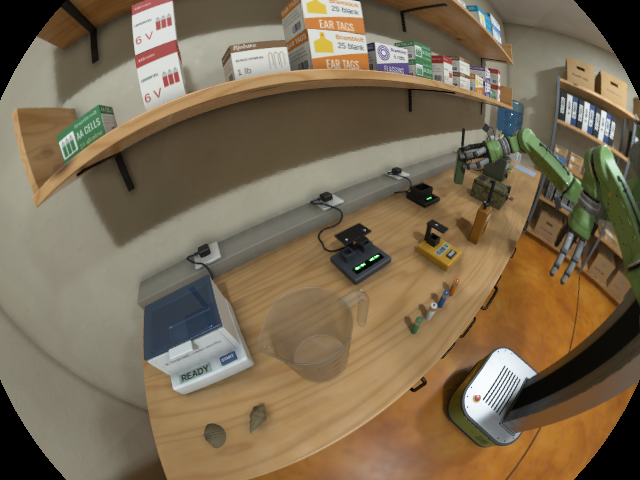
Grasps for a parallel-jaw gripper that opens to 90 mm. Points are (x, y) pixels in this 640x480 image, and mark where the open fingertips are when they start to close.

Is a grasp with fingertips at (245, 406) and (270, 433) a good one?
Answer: Yes

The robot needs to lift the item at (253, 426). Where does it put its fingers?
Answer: [[250, 409], [267, 428]]

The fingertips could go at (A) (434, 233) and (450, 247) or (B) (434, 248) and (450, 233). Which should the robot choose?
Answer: B

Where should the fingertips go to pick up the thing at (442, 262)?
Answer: [[418, 235], [449, 234]]

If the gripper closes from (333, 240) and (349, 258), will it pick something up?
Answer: Yes

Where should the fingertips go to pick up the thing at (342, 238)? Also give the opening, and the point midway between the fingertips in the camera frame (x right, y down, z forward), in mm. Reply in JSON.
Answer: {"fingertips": [[340, 252], [370, 238]], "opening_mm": 90, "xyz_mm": [88, 13, 506]}

